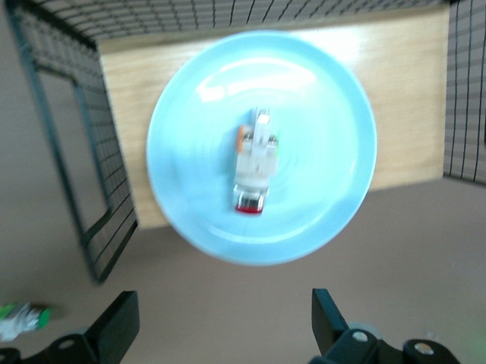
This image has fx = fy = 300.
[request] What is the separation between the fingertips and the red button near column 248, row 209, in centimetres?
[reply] It's 7.8 cm.
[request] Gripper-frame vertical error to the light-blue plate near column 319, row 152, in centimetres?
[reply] Move the gripper 8.3 cm up.
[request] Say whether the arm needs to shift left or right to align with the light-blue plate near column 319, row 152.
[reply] right
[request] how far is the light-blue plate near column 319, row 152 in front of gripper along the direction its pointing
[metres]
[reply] 0.098 m along the approach axis.
